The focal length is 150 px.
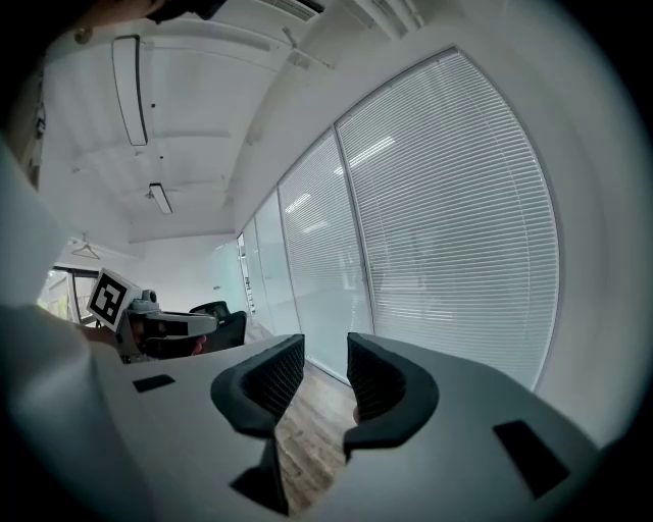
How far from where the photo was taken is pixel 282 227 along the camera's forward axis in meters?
1.966

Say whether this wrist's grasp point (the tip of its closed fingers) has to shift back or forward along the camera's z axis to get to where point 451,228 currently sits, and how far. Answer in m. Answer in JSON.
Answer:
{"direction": "forward", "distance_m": 0.542}

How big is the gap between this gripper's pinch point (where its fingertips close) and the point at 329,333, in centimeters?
159.2

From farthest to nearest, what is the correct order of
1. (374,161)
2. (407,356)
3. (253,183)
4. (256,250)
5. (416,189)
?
(256,250) → (253,183) → (374,161) → (416,189) → (407,356)

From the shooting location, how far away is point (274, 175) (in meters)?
1.861

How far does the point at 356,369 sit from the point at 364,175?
1.131m

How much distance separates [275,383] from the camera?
2.50 inches

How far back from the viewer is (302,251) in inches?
65.80

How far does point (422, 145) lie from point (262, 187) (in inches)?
86.11

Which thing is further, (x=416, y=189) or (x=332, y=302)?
(x=332, y=302)

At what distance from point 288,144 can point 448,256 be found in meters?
1.915

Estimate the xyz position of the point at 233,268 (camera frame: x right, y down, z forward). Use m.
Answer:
(-2.552, 0.319, 3.950)

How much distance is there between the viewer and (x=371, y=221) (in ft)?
3.311

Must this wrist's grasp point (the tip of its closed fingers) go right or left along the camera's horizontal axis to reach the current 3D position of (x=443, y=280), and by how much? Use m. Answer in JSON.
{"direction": "right", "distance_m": 0.647}

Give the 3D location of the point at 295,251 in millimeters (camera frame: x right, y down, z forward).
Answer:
(-341, -70, 1784)

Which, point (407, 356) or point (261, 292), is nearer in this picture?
point (407, 356)

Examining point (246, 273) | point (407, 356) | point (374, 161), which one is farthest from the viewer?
point (246, 273)

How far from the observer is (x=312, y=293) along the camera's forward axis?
163.6 cm

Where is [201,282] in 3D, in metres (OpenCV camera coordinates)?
(-3.297, 0.690, 3.480)

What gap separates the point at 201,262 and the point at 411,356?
4.837 m

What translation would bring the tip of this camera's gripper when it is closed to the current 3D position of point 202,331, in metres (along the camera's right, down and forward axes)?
(-0.158, 0.048, 0.059)

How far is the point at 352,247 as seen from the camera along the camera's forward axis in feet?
3.780

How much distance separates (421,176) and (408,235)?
338 mm

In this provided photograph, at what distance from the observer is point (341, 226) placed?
121.3cm

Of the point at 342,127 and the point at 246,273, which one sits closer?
the point at 342,127

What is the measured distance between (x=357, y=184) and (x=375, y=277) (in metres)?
0.684

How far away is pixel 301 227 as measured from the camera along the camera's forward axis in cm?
163.2
